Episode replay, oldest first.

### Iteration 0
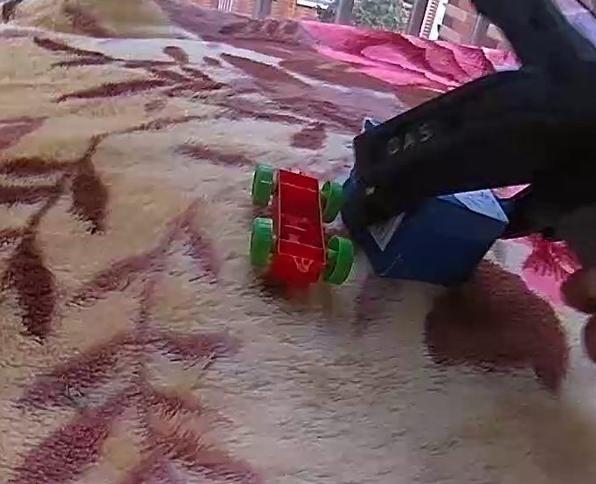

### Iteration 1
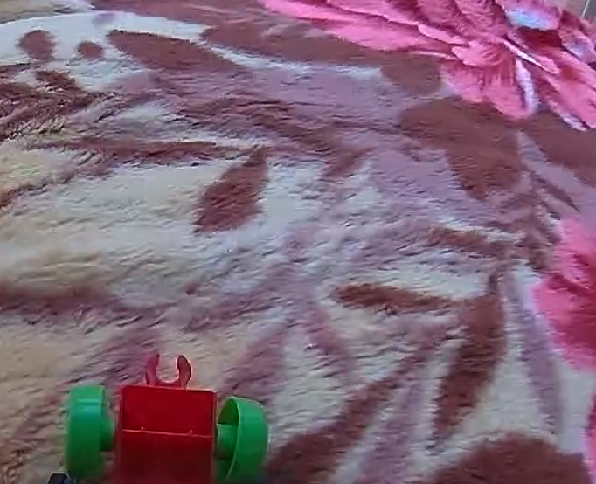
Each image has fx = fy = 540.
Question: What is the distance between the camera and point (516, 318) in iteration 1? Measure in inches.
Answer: ~7.4 inches

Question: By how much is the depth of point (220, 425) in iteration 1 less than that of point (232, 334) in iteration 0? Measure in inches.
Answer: 3.2 inches

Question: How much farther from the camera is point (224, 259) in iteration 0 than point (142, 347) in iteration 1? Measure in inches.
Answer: 3.3 inches

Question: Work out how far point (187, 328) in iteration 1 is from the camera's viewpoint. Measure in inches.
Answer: ~5.6 inches

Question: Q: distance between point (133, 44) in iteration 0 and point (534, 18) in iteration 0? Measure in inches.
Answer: ~13.2 inches

